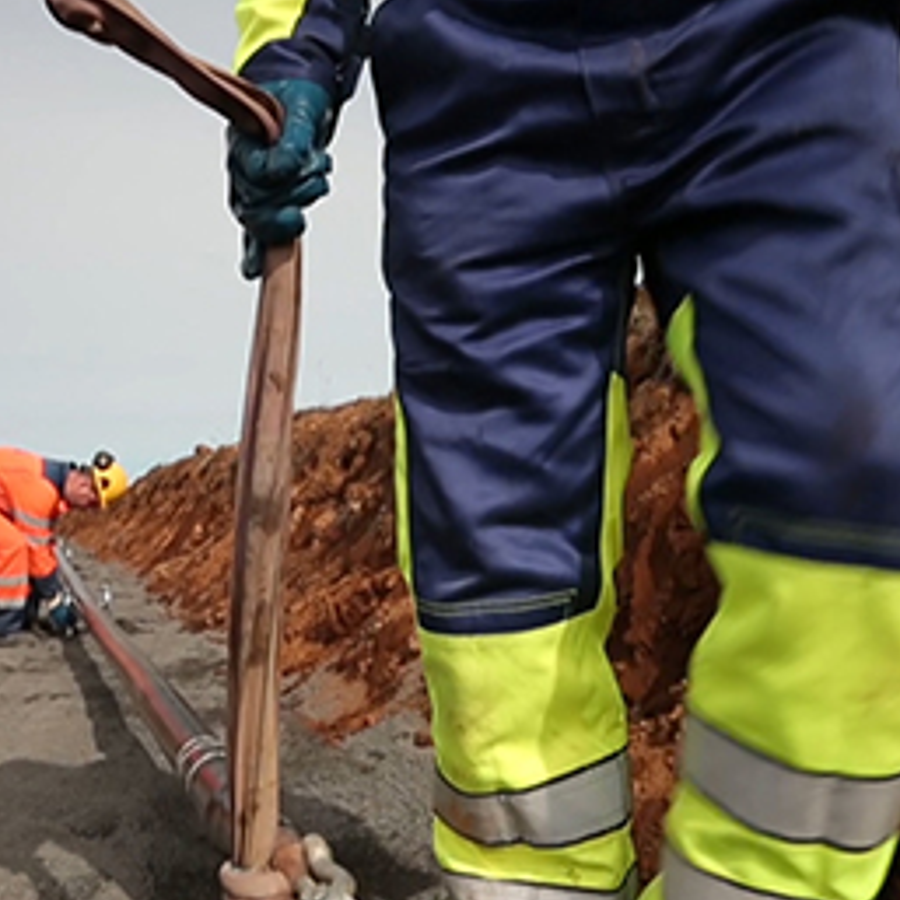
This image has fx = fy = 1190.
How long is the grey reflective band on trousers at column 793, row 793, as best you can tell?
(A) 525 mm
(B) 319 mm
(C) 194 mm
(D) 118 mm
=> C
